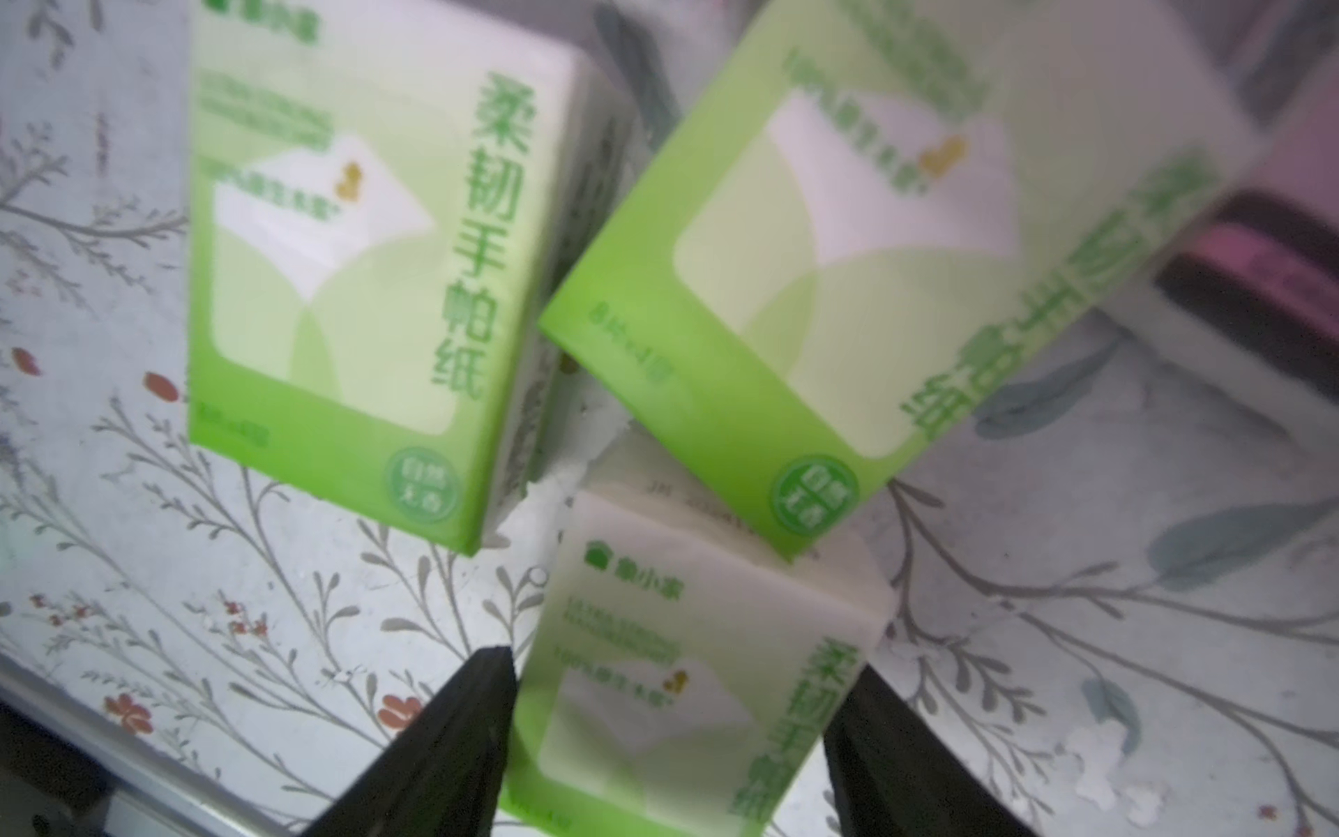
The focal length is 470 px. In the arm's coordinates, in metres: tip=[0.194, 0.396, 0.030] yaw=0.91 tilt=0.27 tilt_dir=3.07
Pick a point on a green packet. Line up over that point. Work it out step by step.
Green packet: at (689, 682)
Going straight down, the gripper lands at: (666, 678)
Offset right in the image ≈ 0.007 m
Offset up in the image ≈ 0.013 m
Image right, in the arm's axes = (cos(yaw), sin(yaw)) = (cos(0.91), sin(0.91)) = (0.614, 0.790)
Image up, in the arm's axes = (-sin(yaw), cos(yaw)) = (-0.790, 0.614)
Move = offset right · image right + offset up · image up = 0.007 · (0.614, 0.790) + 0.013 · (-0.790, 0.614) = (-0.006, 0.014) m
Target = tip + move = (0.194, 0.396) + (-0.006, 0.014) = (0.188, 0.410) m
Length of the move = √((-0.006)² + 0.014²) = 0.015 m
Lined up already (within 0.02 m)? 0.015 < 0.02, so yes
